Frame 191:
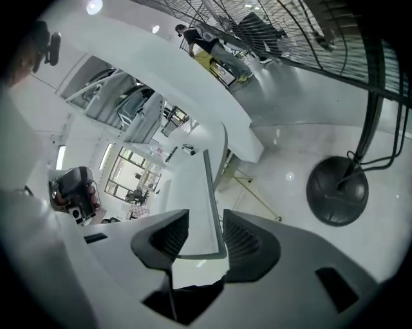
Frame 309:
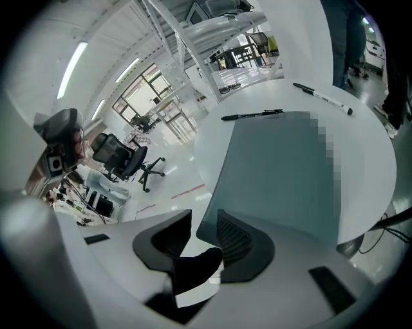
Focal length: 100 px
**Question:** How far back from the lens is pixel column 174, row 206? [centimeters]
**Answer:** roughly 103.9 centimeters

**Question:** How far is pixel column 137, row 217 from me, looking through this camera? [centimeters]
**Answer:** roughly 123.2 centimeters

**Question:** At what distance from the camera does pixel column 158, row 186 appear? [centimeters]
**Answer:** roughly 138.3 centimeters

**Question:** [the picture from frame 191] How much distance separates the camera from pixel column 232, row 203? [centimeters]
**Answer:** roughly 84.6 centimeters

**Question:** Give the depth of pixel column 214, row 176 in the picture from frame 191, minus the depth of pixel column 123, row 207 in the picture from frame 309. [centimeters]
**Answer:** -148.1 centimeters

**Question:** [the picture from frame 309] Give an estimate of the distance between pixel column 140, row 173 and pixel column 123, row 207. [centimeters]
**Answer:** roughly 86.8 centimeters

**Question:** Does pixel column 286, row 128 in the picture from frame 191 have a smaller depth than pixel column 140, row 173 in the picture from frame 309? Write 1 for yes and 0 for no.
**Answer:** 1

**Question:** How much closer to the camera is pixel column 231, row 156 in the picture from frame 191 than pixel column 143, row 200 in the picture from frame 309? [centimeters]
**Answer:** 25.5 centimeters

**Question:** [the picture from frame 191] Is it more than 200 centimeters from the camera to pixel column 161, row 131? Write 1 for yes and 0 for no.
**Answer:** 1

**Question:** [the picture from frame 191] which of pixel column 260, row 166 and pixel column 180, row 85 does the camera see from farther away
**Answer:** pixel column 260, row 166

